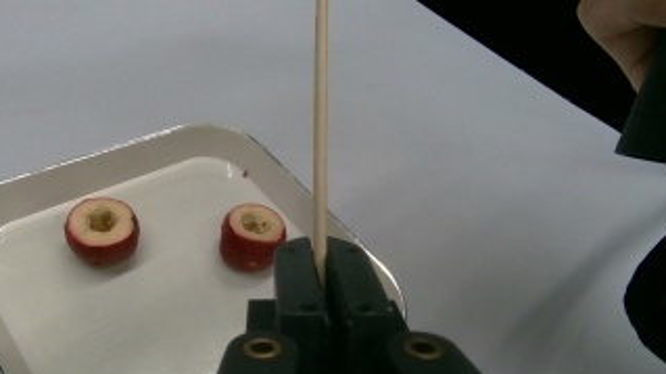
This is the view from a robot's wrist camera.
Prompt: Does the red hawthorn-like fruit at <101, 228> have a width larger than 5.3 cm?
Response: No

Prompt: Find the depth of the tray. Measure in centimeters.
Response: 17.4

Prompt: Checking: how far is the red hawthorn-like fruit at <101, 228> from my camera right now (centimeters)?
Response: 19.3

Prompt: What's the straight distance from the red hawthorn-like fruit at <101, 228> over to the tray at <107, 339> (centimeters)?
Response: 4.8

